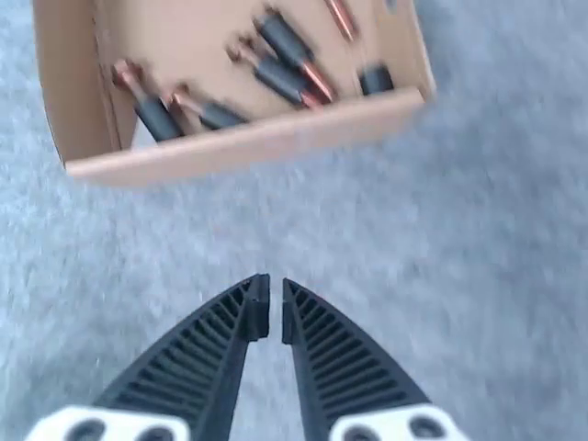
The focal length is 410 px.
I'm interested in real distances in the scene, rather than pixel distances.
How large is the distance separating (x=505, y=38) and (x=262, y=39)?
0.520 feet

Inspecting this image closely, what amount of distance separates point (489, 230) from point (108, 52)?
0.277m

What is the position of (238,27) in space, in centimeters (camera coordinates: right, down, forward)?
(-4.3, -13.0, 28.0)

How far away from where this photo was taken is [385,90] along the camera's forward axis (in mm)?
255

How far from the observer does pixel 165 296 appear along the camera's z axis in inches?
10.80

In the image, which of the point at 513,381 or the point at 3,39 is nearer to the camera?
the point at 513,381

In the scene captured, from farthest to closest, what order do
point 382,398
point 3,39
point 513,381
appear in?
point 3,39 → point 513,381 → point 382,398

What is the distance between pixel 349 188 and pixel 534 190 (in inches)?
4.53

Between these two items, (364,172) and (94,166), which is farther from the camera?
(364,172)

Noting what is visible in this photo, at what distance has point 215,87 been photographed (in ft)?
0.914

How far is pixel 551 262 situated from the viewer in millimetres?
258

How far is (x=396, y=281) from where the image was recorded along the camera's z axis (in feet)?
0.869

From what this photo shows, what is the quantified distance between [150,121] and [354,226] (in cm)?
14.7

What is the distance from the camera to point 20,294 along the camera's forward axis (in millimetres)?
281

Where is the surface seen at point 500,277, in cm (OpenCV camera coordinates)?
(12.4, 3.5, 26.0)

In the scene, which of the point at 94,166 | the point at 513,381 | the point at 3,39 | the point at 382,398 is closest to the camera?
the point at 382,398

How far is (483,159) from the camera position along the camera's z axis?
265 mm

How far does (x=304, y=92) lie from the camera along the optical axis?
0.262m

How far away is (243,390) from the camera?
269mm

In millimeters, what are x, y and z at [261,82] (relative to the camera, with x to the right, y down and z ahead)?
(-27, -91, 274)

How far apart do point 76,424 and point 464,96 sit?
26.9 cm

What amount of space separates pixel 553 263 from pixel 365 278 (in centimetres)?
11.6
